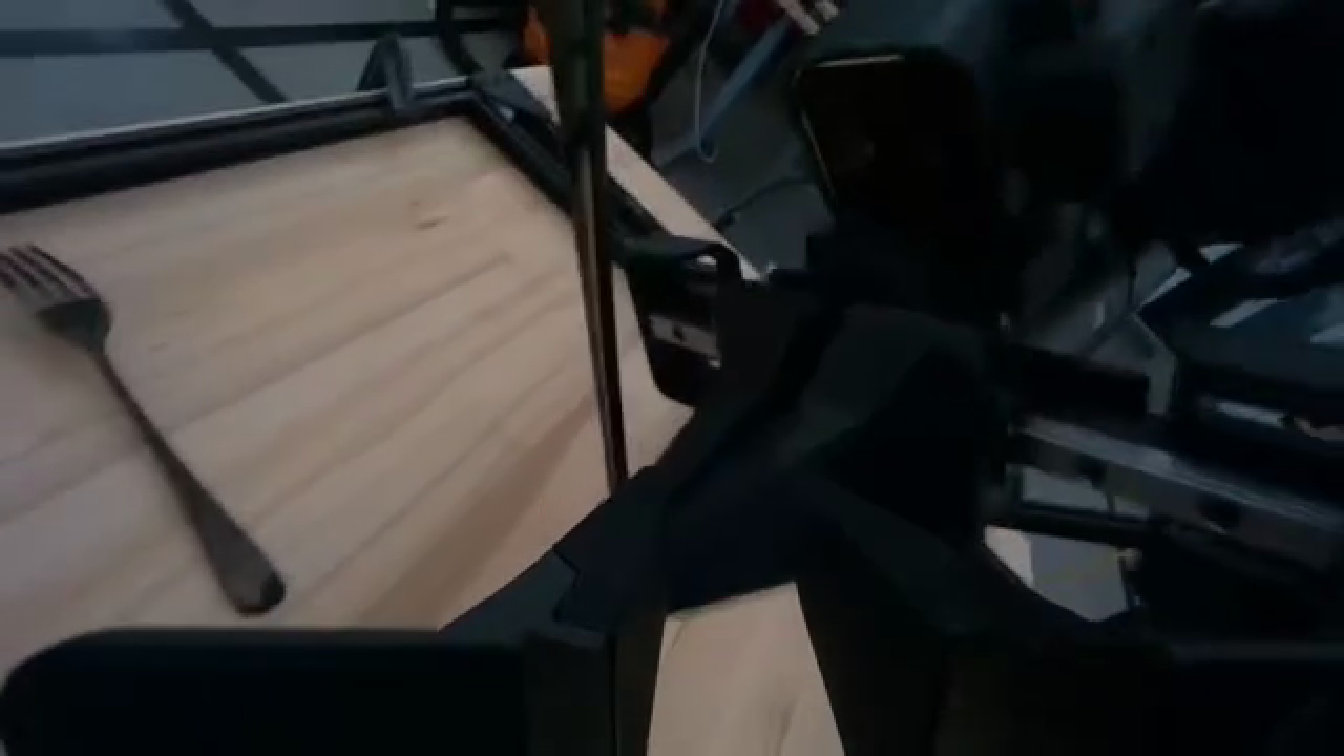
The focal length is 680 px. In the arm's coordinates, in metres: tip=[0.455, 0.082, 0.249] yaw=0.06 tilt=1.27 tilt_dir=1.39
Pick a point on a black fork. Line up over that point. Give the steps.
Black fork: pixel (49, 286)
Where the gripper would land: below the image
Offset right in the image ≈ -0.185 m
Offset up in the image ≈ 0.184 m
Image right, in the arm's axes = (cos(yaw), sin(yaw)) = (cos(0.06), sin(0.06)) = (0.998, 0.060)
Image up, in the arm's axes = (-sin(yaw), cos(yaw)) = (-0.060, 0.998)
Move = offset right × image right + offset up × image up = -0.185 × (0.998, 0.060) + 0.184 × (-0.060, 0.998) = (-0.196, 0.173) m
Goal = tip + move = (0.455, 0.082) + (-0.196, 0.173) = (0.259, 0.255) m
Length of the move = √((-0.196)² + 0.173²) = 0.261 m
Lined up already (within 0.02 m)? 0.261 ≥ 0.02, so no
